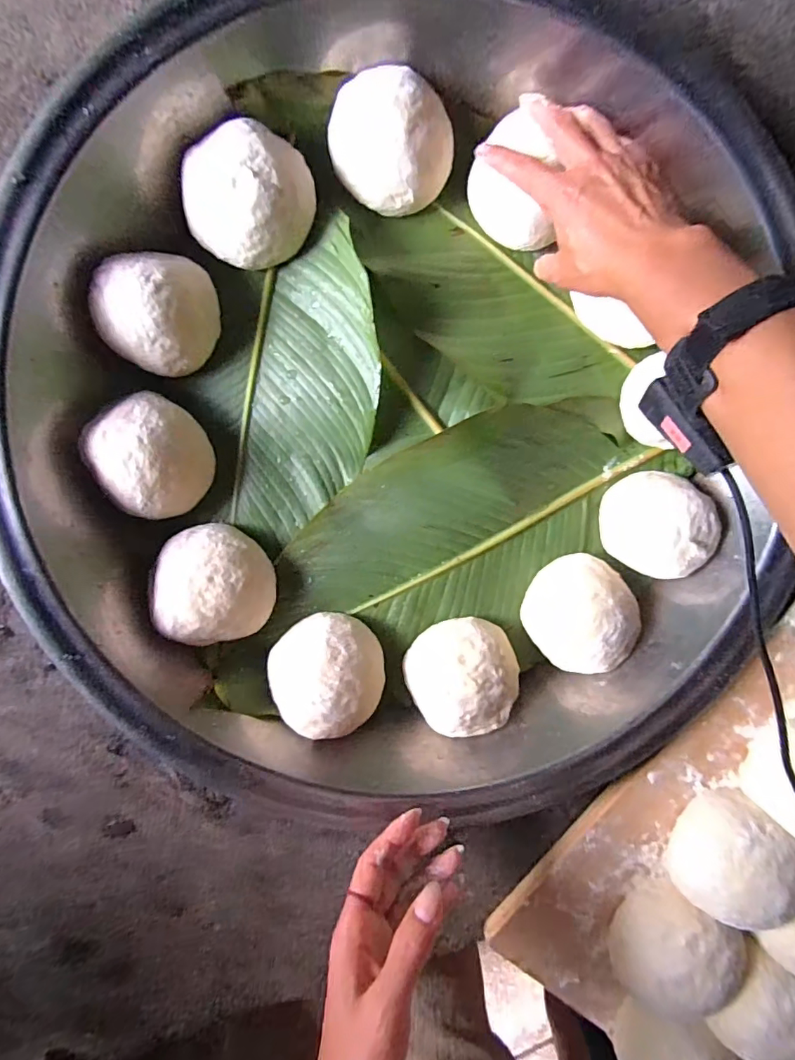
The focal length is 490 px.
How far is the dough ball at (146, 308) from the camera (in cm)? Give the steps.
Opposite edges: (90, 314), (221, 314)
Real size ~ 10.4 cm
Size in the image = 221 - 90 = 131 px
Distance from the camera = focal length * real size / size in the image = 490 * 10.4 / 131 = 38.9 cm
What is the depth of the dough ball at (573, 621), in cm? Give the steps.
Opposite edges: (580, 553), (580, 674)
Real size ~ 10.6 cm
Size in the image = 674 - 553 = 121 px
Distance from the camera = focal length * real size / size in the image = 490 * 10.6 / 121 = 42.9 cm
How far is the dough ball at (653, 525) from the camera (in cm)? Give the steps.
Opposite edges: (598, 527), (722, 527)
Real size ~ 10.5 cm
Size in the image = 722 - 598 = 124 px
Distance from the camera = focal length * real size / size in the image = 490 * 10.5 / 124 = 41.5 cm
